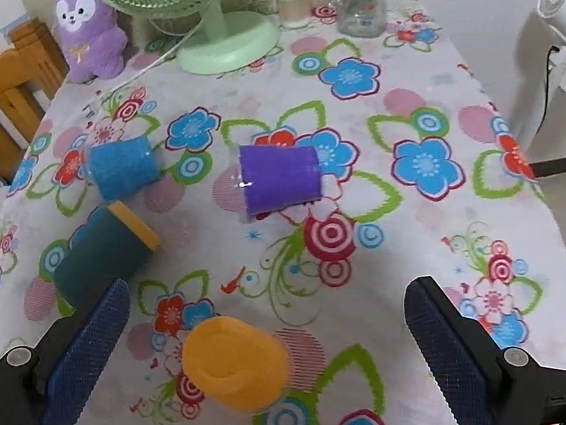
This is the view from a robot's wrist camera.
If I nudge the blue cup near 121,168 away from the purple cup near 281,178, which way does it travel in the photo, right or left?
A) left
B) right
A)
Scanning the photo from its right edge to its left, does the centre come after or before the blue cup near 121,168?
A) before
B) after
A)
